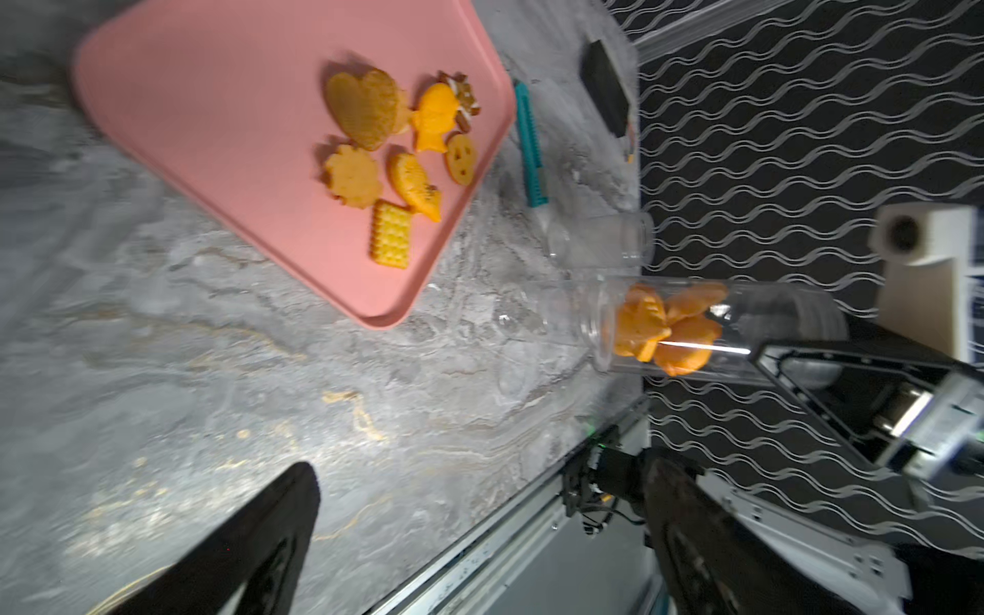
Prompt: From the wrist camera view, how far is the teal utility knife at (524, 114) from the fingertips? Reply in plain English.
Response: The teal utility knife lies roughly 41.0 centimeters from the fingertips.

Prompt: Is the separation between the pink tray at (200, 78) and the tool tip below 10 centimeters? Return a boolean.
Response: false

